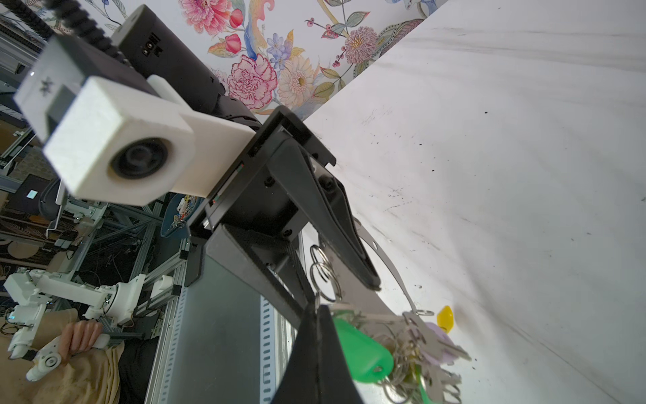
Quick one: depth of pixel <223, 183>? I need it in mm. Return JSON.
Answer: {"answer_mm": 145}
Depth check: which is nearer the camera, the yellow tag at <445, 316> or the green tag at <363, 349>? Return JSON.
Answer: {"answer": "green tag"}
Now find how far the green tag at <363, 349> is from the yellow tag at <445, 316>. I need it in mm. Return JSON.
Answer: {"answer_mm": 218}
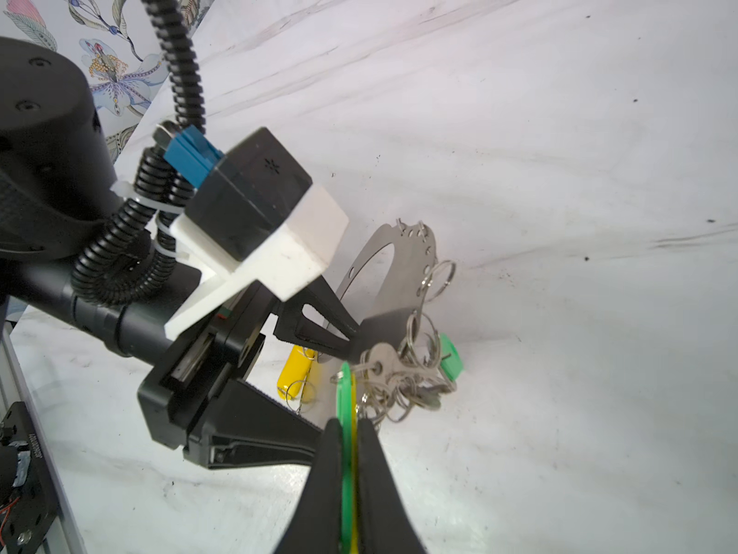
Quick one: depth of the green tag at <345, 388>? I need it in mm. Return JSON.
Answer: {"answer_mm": 99}
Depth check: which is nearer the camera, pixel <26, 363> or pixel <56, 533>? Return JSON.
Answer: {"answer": "pixel <56, 533>"}
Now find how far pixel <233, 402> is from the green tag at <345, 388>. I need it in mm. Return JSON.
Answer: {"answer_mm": 60}
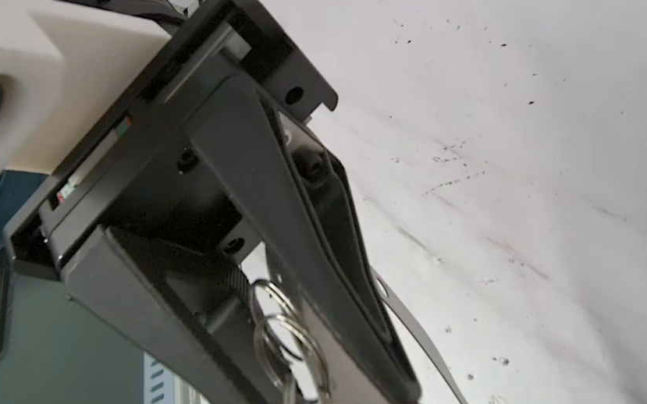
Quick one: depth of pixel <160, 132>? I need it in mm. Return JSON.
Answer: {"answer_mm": 135}
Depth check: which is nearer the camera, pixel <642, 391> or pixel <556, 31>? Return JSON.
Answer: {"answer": "pixel <642, 391>"}
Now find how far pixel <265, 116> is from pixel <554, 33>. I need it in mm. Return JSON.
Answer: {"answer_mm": 342}
